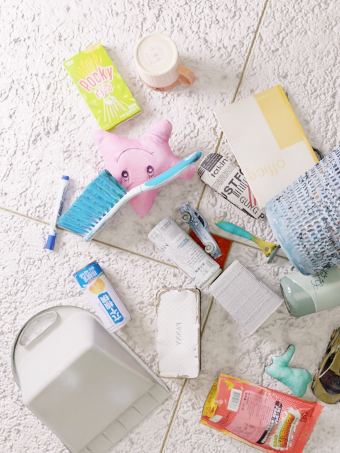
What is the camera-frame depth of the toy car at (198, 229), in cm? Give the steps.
Edge pixels: (182, 204), (220, 256)
Actual size across the line of sight ≈ 12.0 cm
Size in pixels = √((220 - 182)² + (256 - 204)²) = 64 px
Focal length ≈ 580 px
Distance from the camera = focal length · actual size / size in pixels = 580 · 12.0 / 64 = 108.8 cm
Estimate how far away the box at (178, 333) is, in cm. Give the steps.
Edge pixels: (177, 288), (177, 378)
Actual size across the line of sight ≈ 16.8 cm
Size in pixels = 378 - 288 = 90 px
Distance from the camera = focal length · actual size / size in pixels = 580 · 16.8 / 90 = 108.3 cm
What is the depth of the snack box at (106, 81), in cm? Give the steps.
Edge pixels: (80, 51), (123, 122)
Actual size across the line of sight ≈ 15.8 cm
Size in pixels = √((123 - 80)² + (122 - 51)²) = 83 px
Distance from the camera = focal length · actual size / size in pixels = 580 · 15.8 / 83 = 110.4 cm
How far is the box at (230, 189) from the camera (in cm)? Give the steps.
Edge pixels: (198, 167), (264, 216)
Actual size across the line of sight ≈ 15.6 cm
Size in pixels = √((264 - 198)² + (216 - 167)²) = 82 px
Distance from the camera = focal length · actual size / size in pixels = 580 · 15.6 / 82 = 110.3 cm
